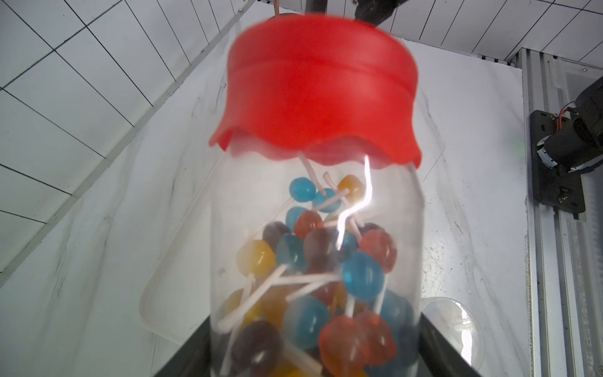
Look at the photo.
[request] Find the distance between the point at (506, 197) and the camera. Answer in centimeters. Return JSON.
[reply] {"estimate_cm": 35.8}
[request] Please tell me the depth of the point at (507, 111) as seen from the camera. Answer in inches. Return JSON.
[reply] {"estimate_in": 17.0}
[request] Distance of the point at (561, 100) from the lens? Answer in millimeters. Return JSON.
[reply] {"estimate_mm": 448}
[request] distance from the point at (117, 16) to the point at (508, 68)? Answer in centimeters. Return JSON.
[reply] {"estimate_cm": 78.3}
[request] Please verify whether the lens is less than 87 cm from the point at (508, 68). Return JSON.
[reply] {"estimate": true}
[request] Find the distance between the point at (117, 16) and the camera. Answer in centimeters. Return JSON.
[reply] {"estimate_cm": 35.0}
